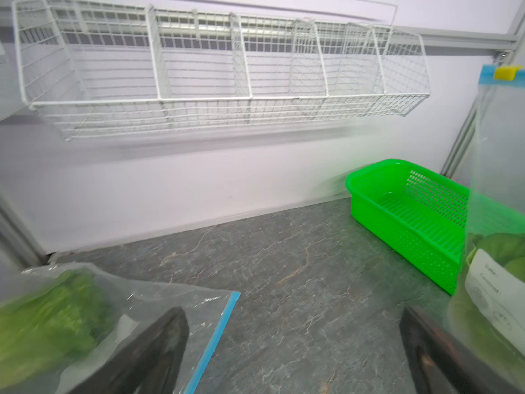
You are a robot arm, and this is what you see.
how far do the fingers have to go forward to get to the cabbage @ 40,324
1) 8.5 inches
2) 4.5 inches
Answer: 2
From the wrist camera, does the cabbage @ 40,324 show up left or right of the gripper?
1) left
2) right
Answer: 1
Where does the cabbage @ 40,324 lie vertically with respect to the gripper's line of approach, according to the wrist camera?
1) up by 6.8 inches
2) down by 6.8 inches
Answer: 2
